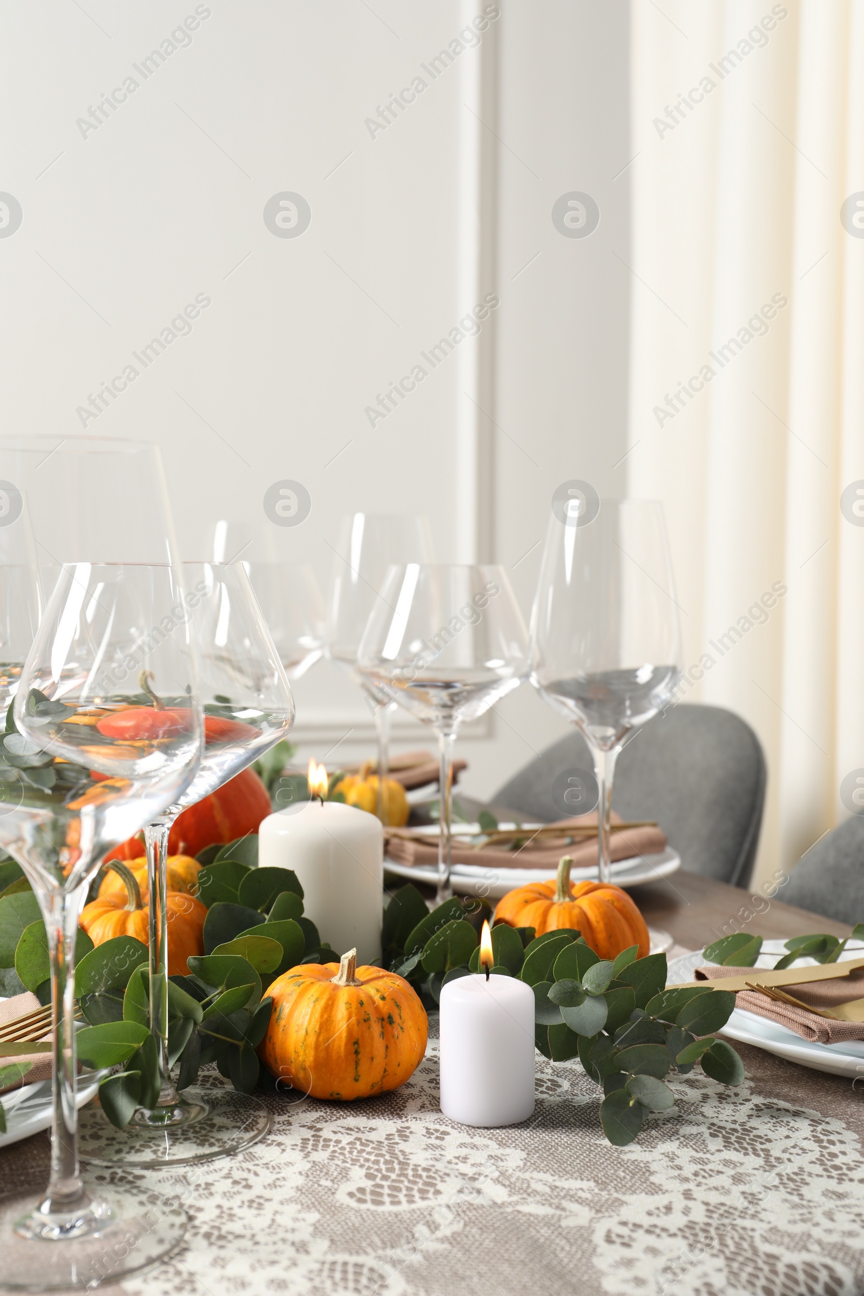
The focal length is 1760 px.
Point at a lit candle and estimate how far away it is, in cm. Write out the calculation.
Pixel: (330, 865)
Edges: (310, 761), (372, 960)
Span in the image = √((372 − 310)² + (960 − 761)²) = 208 px
True span ≈ 11.9 cm
Depth = focal length × true span / span in the image = 1760 × 11.9 / 208 = 100.7 cm
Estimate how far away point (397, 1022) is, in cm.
86.3
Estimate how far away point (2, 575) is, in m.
0.962
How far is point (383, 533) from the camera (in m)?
1.472
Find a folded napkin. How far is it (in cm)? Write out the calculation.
Pixel: (535, 849)
Edges: (387, 854), (665, 841)
Span in the image = √((665 − 387)² + (854 − 841)²) = 278 px
True span ≈ 19.7 cm
Depth = focal length × true span / span in the image = 1760 × 19.7 / 278 = 124.7 cm
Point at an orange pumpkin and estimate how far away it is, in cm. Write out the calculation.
Pixel: (343, 1029)
Edges: (267, 1028), (426, 1032)
Span in the image = √((426 − 267)² + (1032 − 1028)²) = 159 px
True span ≈ 7.8 cm
Depth = focal length × true span / span in the image = 1760 × 7.8 / 159 = 86.3 cm
